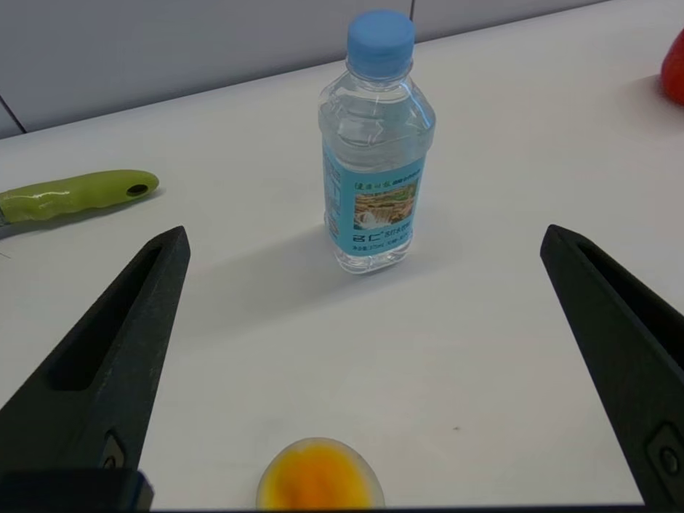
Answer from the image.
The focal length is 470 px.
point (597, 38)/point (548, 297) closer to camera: point (548, 297)
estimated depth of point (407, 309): 33.2 centimetres
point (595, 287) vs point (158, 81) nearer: point (595, 287)
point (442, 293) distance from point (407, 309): 3.0 centimetres
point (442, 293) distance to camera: 34.0 centimetres
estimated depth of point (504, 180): 40.6 centimetres
